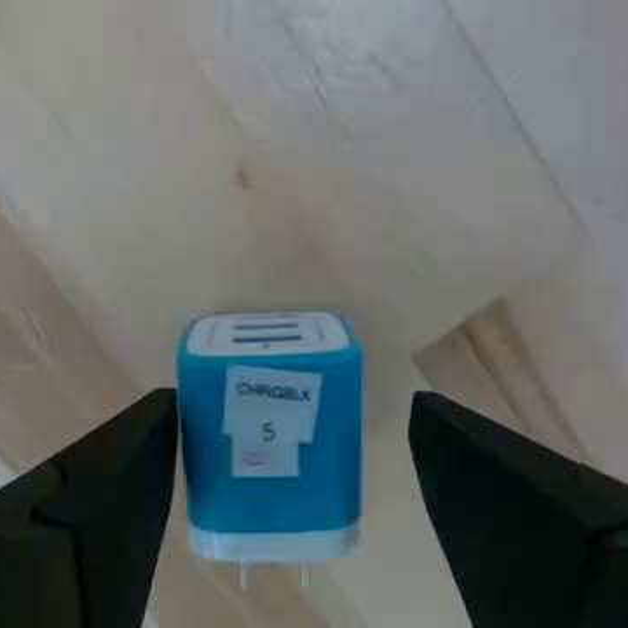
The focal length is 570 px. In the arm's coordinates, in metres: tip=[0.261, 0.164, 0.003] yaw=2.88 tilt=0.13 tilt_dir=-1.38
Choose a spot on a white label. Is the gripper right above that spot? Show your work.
White label: pixel (269, 435)
Going straight down, the gripper lands at: (299, 414)
Gap right in the image ≈ -0.006 m
Gap up in the image ≈ 0.007 m (measured parallel to the ground, though from here the point appears below the landing spot)
Image right, in the arm's axes = (cos(yaw), sin(yaw)) = (cos(2.88), sin(2.88)) = (-0.966, 0.259)
Image up, in the arm's axes = (-sin(yaw), cos(yaw)) = (-0.259, -0.966)
Move = gap right × image right + gap up × image up = -0.006 × (-0.966, 0.259) + 0.007 × (-0.259, -0.966) = (0.004, -0.008) m
Target = tip + move = (0.261, 0.164) + (0.004, -0.008) = (0.265, 0.156) m
Length of the move = √(0.004² + (-0.008)²) = 0.009 m
Lined up (within 0.02 m)? 0.009 < 0.02, so yes
